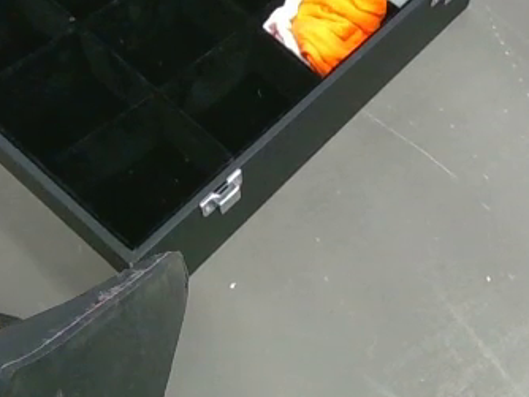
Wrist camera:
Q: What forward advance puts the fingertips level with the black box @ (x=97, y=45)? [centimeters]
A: Something like 24.4 centimeters.
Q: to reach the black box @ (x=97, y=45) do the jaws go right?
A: Nope
